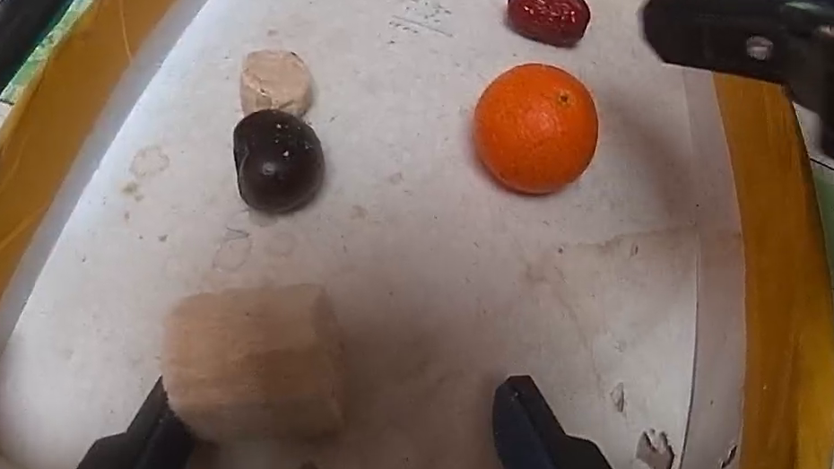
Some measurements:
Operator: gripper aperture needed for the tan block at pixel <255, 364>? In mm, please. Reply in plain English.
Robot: The tan block at pixel <255, 364> measures 35 mm across.
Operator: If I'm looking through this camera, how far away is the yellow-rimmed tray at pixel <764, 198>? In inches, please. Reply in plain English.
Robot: The z-distance from the camera to the yellow-rimmed tray at pixel <764, 198> is 4.4 in.
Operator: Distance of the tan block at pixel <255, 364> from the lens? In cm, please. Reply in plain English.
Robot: From where the picture was taken, the tan block at pixel <255, 364> is about 10.2 cm away.
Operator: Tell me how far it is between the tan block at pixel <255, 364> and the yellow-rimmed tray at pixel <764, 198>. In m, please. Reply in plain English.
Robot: Between the tan block at pixel <255, 364> and the yellow-rimmed tray at pixel <764, 198>, the distance is 0.132 m.
